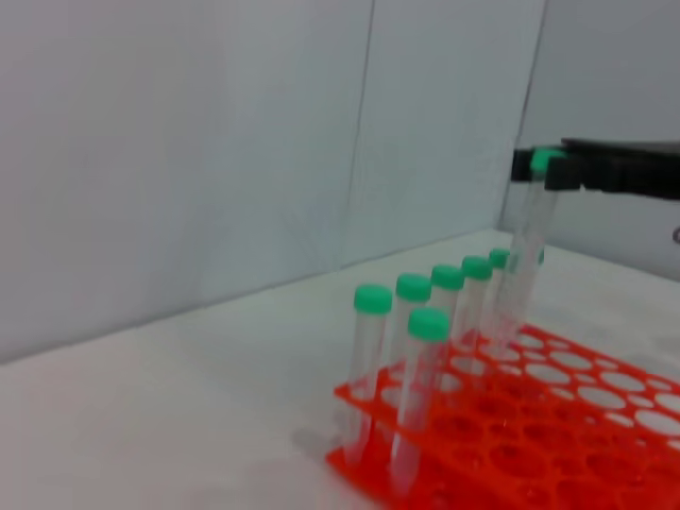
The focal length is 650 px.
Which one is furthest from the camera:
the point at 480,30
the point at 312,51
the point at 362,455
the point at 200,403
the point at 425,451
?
the point at 480,30

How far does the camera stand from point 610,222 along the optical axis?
905 millimetres

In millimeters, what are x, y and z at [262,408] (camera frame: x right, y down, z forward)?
(-48, 104, 447)

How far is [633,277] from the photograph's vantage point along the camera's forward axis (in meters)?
0.849

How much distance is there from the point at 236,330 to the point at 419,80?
1.228 ft

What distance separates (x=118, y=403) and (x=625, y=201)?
0.728 m

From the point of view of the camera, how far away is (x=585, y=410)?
0.390 metres

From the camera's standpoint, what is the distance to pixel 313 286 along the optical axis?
2.215 feet

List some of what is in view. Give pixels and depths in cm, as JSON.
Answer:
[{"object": "rack", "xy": [510, 447], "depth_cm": 34.7}]

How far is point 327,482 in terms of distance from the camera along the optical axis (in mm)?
382

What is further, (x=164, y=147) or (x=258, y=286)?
(x=258, y=286)

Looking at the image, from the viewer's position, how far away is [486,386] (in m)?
0.412

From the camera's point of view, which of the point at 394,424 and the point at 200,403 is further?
the point at 200,403

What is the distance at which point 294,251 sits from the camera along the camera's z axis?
0.671 m

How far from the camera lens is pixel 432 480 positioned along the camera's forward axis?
369 millimetres

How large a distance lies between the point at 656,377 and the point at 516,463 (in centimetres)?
16.8

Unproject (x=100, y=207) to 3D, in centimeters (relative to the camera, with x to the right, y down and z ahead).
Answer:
(-17.5, -3.8, 49.2)

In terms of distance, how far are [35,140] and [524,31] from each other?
68.1 cm
